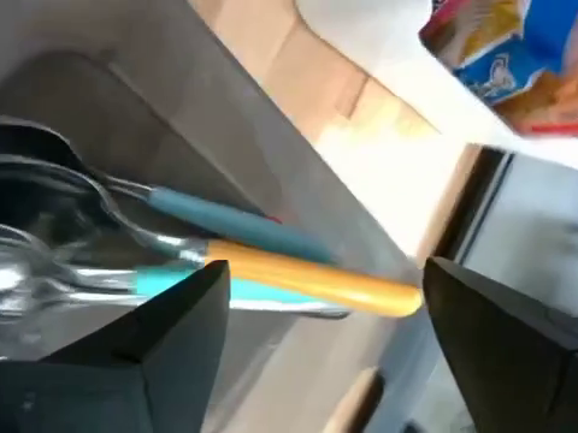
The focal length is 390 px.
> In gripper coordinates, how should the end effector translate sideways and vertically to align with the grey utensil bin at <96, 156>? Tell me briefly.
You'd move 89 mm to the left and 23 mm up.
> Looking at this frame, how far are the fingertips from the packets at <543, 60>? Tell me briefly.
The packets at <543, 60> are 107 mm away.
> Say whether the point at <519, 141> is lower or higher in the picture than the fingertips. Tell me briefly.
The point at <519, 141> is higher in the picture.
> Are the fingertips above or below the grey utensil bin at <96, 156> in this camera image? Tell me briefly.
In the camera image, the fingertips are below the grey utensil bin at <96, 156>.
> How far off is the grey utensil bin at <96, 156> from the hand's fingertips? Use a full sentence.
The fingertips are 107 mm from the grey utensil bin at <96, 156>.
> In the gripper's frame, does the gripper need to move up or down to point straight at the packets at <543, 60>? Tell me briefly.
Go up.
